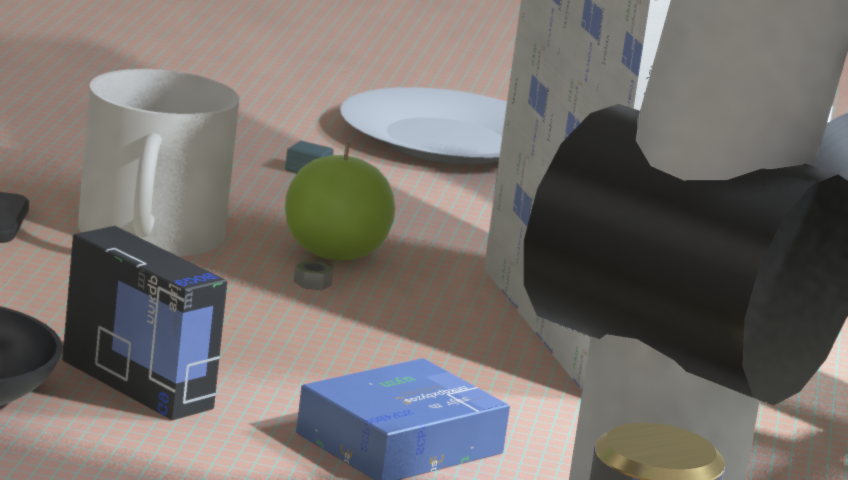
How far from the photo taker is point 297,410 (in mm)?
1479

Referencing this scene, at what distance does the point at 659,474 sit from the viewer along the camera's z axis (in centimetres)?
113.0

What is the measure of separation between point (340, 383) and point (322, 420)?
0.082 ft

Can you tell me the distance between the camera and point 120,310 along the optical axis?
146.1 centimetres

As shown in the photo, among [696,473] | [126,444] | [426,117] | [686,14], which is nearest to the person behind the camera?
[696,473]

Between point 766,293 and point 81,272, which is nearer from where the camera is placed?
point 766,293

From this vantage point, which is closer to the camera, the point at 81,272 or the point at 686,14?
the point at 686,14

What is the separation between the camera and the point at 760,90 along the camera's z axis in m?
1.19

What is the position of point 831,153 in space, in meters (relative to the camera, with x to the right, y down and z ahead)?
(0.216, -0.046, 1.511)

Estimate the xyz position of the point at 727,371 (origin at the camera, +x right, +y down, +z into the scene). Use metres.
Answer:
(0.127, 0.055, 1.198)

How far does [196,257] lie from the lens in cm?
167.2

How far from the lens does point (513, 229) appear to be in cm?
166.2

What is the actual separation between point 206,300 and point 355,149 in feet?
1.57

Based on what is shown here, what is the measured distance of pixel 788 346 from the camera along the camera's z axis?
3.993 ft

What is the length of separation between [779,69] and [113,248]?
41.7 cm

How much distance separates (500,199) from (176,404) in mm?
314

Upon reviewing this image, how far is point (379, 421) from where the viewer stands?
4.623 ft
